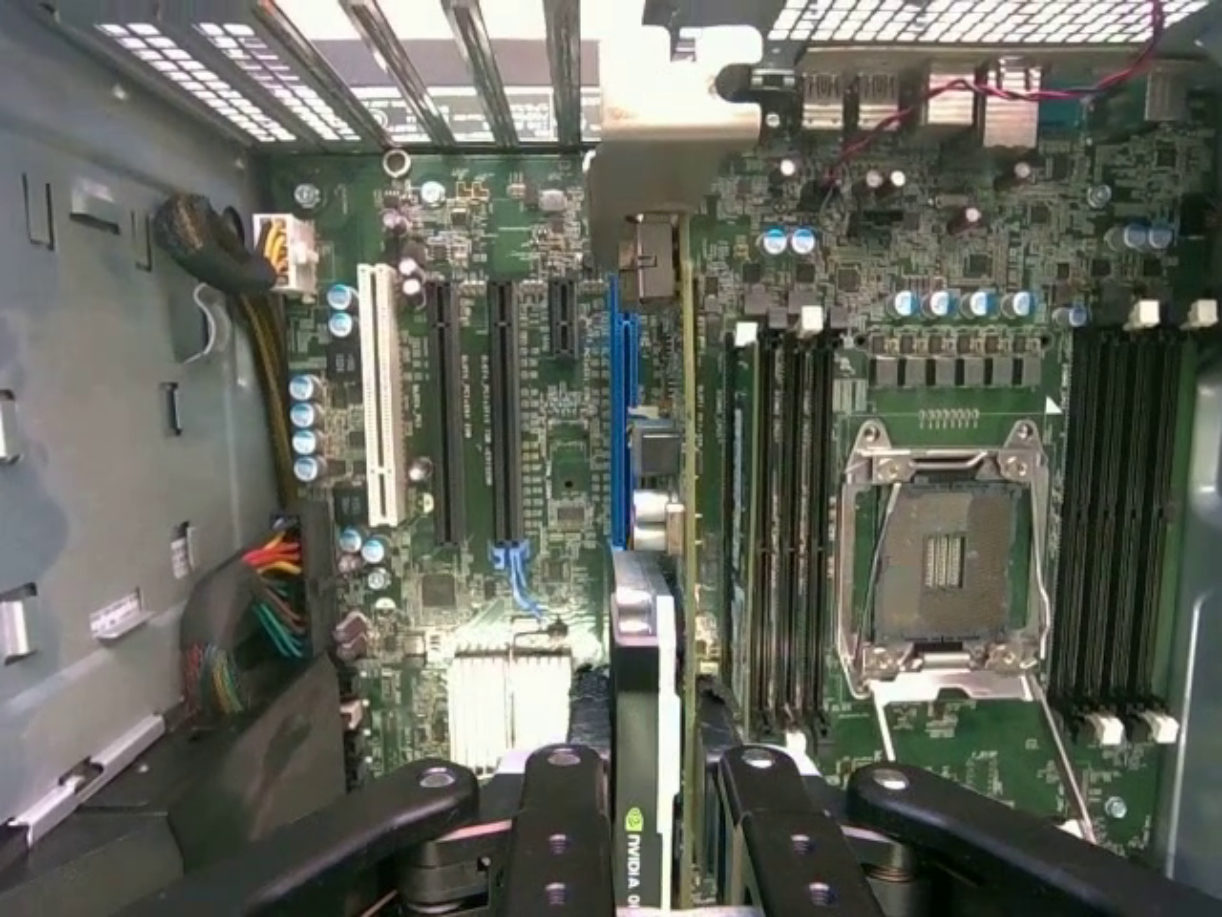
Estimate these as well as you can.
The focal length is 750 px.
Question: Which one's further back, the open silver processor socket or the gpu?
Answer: The open silver processor socket.

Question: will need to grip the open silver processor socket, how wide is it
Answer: 75 mm.

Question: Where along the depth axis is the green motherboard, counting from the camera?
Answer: 265 mm.

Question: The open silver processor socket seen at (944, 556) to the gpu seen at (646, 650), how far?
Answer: 181 mm.

